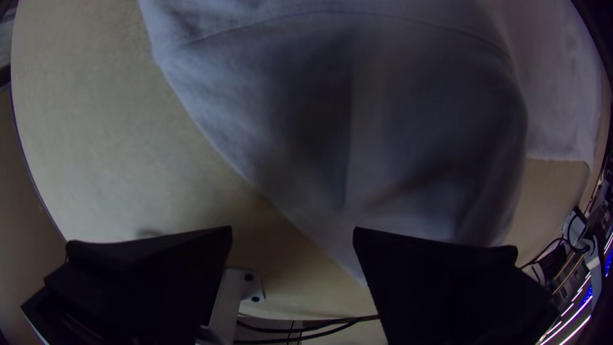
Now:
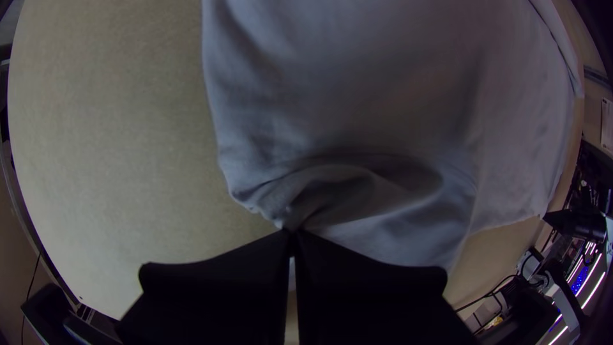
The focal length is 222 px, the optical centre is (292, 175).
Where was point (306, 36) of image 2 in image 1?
out of view
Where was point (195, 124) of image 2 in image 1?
[131, 35]
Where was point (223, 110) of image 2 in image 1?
[150, 12]
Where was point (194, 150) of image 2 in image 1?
[132, 61]
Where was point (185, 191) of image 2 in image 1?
[130, 109]
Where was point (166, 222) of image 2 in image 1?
[122, 151]
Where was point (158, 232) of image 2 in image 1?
[118, 167]
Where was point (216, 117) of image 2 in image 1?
[146, 21]
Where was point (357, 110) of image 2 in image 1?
out of view
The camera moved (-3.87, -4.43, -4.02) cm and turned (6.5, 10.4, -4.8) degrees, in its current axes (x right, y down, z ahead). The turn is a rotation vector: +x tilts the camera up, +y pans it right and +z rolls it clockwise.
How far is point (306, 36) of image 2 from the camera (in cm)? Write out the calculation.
In image 1: out of view, so can't triangulate
Depth ≈ 9.2 cm
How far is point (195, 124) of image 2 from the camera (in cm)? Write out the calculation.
In image 1: (131, 35)
Lens distortion: too large to triangulate
Depth ≈ 10.6 cm
